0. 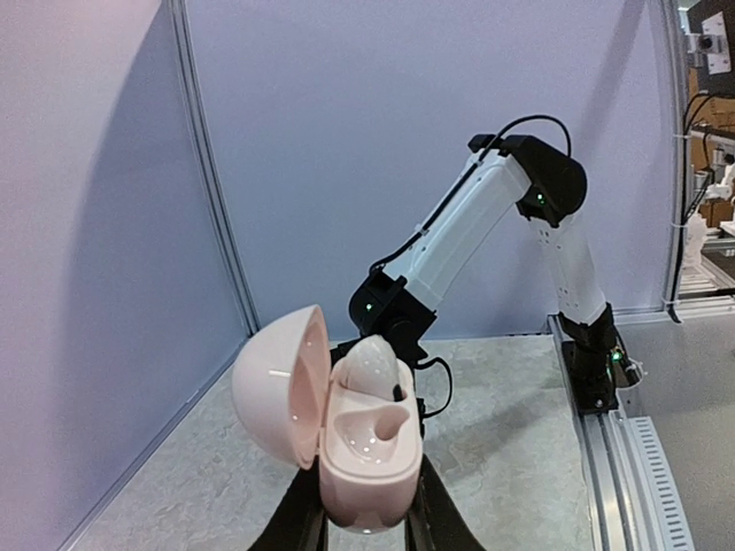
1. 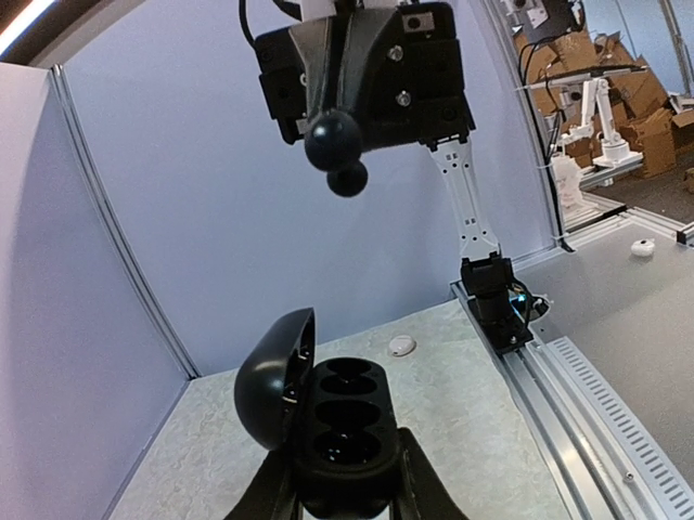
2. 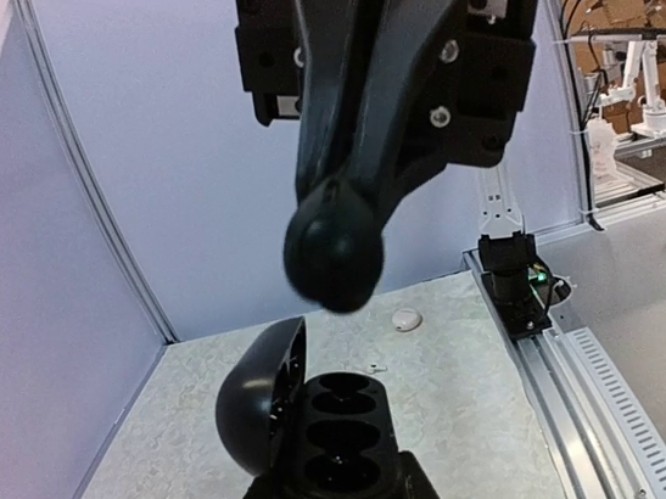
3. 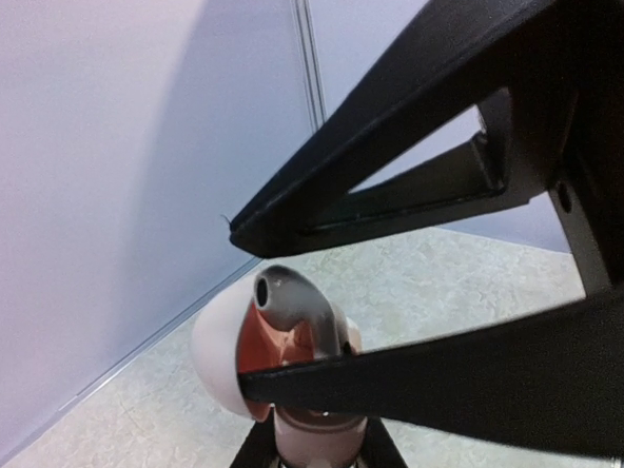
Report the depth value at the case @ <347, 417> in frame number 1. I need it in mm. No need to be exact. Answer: 90 mm
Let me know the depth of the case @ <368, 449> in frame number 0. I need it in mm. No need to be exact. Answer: 71 mm
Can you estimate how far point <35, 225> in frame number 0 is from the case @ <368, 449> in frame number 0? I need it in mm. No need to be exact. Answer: 639 mm
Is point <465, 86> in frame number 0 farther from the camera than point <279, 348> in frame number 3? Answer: yes
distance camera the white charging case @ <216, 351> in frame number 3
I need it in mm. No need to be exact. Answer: 67 mm
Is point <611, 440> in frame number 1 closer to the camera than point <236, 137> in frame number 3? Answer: yes
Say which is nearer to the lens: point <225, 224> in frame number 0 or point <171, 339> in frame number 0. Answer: point <171, 339> in frame number 0
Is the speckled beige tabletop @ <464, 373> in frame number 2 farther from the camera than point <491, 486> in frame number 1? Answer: yes
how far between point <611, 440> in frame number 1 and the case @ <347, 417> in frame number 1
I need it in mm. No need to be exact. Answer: 416 mm
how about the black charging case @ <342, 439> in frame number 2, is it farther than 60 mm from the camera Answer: yes
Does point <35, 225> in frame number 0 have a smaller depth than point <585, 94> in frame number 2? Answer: yes
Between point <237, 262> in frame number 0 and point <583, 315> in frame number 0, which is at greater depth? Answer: point <237, 262> in frame number 0
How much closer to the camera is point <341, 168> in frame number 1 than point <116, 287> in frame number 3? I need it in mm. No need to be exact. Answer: 445 mm
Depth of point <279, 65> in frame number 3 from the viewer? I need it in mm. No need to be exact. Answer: 760 mm
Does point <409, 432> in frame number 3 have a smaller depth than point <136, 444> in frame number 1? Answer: yes
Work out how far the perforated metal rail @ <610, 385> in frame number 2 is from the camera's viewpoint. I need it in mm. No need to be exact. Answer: 420 mm
